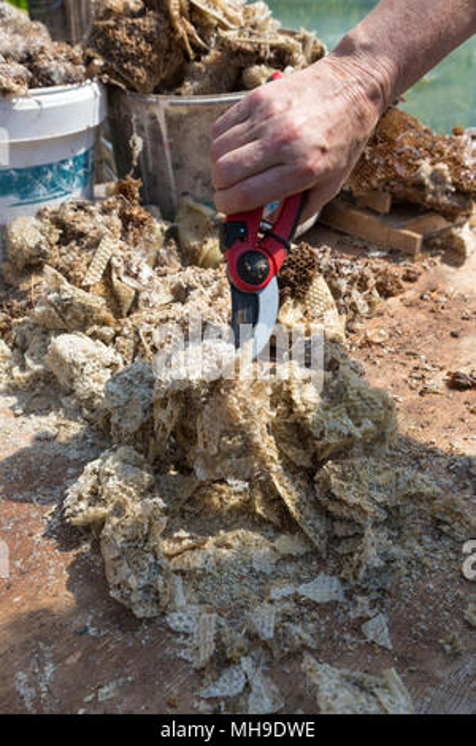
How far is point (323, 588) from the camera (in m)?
0.591
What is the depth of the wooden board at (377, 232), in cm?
109.0
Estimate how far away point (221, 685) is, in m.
0.538
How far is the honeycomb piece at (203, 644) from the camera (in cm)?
55.6
